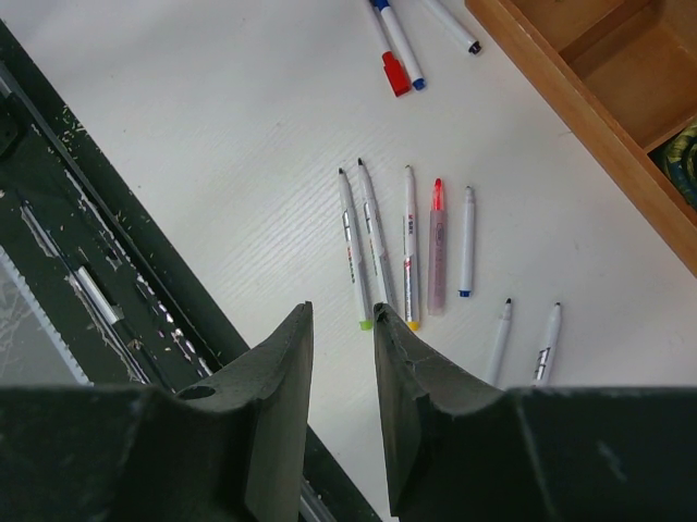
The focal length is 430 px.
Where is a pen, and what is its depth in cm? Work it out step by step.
Pixel: (344, 189)
Edges: (340, 169), (366, 330)
Size in pixels = √((366 − 340)² + (330 − 169)²) = 163 px
Physical size ≈ 13.3 cm
Depth = focal length × physical size ÷ size in pixels = 430 × 13.3 ÷ 163 = 35.1 cm
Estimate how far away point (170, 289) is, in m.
0.406
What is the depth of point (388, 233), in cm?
34.2
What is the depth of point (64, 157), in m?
0.445
